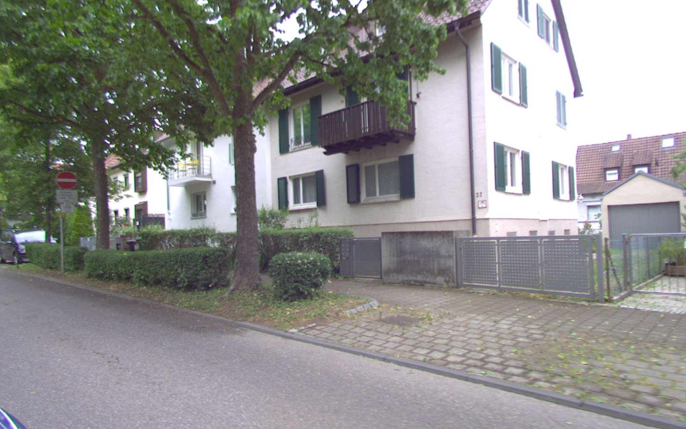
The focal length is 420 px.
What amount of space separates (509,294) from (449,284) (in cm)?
135

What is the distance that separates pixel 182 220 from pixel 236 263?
17345 millimetres

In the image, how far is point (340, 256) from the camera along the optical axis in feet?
38.2

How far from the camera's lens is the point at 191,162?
861 inches

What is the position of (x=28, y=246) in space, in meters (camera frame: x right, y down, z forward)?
(-13.05, 1.31, 18.04)

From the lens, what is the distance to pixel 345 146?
14.5 metres

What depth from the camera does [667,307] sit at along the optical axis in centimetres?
658

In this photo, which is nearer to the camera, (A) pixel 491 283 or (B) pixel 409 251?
(A) pixel 491 283

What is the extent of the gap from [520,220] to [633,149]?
2984cm

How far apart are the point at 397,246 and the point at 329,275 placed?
3.06 m

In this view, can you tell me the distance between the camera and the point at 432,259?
376 inches

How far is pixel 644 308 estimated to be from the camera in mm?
6608

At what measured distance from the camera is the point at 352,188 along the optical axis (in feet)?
49.8

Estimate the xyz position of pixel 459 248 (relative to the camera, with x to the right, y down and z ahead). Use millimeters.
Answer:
(2539, 718, 9136)

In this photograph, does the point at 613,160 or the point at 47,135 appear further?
the point at 613,160

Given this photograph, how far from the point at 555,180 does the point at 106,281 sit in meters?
15.1

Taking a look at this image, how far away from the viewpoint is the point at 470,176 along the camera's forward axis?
12.1 metres

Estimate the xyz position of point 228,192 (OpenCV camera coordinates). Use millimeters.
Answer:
(-5493, -1013, 20661)

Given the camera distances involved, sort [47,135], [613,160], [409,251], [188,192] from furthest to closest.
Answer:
[613,160]
[188,192]
[47,135]
[409,251]

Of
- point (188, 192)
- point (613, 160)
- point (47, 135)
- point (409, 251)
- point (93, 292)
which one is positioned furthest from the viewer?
point (613, 160)

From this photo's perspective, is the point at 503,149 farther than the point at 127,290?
Yes

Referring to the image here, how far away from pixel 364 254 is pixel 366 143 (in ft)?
12.8

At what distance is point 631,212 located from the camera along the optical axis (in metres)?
20.1
